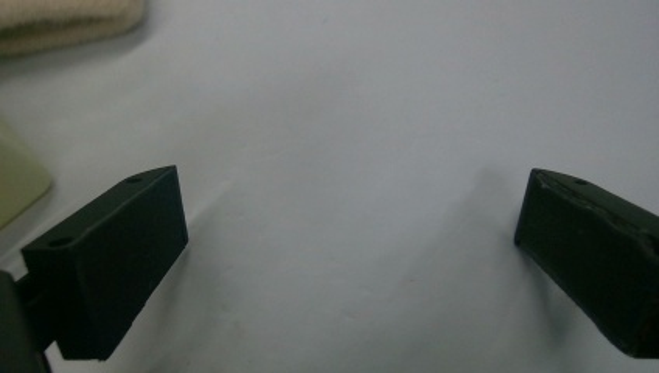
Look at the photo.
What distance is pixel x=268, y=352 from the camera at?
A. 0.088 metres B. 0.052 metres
A

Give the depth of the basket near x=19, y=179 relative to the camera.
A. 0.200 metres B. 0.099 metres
B

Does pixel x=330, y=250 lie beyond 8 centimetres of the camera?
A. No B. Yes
B

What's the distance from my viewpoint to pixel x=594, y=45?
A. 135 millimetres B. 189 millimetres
A

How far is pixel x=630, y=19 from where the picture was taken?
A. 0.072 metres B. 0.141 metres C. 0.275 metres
B

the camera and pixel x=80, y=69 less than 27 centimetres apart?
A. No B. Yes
B

